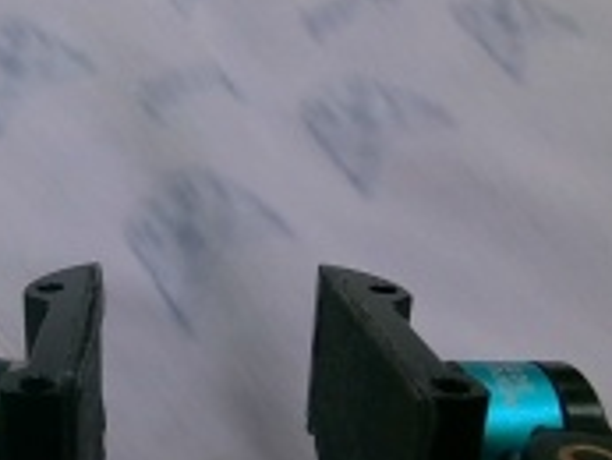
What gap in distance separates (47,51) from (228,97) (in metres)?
0.043

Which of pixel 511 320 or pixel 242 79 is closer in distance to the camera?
pixel 511 320

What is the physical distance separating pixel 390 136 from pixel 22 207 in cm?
8.4

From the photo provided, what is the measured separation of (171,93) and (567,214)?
0.293ft

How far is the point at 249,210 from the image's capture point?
0.523 ft

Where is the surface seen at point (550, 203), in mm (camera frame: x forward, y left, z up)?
(181, -51, 5)

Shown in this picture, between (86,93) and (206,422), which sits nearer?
(206,422)

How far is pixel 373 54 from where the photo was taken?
19.7 centimetres

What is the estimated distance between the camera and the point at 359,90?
18.9cm

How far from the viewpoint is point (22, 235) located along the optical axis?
0.467ft

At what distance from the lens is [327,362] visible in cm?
9.9

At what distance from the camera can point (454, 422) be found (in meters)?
0.075

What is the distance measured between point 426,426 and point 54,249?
91 millimetres

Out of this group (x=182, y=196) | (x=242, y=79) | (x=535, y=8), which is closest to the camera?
(x=182, y=196)

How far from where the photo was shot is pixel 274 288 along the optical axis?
0.150m

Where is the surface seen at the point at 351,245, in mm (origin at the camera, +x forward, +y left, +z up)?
(162, -9, -3)

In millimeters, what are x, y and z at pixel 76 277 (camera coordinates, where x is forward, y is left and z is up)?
(94, 29, -6)

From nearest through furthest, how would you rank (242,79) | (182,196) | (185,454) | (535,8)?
(185,454) < (182,196) < (242,79) < (535,8)

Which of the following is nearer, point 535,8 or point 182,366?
point 182,366

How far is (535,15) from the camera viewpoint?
0.713 ft

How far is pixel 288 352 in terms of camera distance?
14.4cm
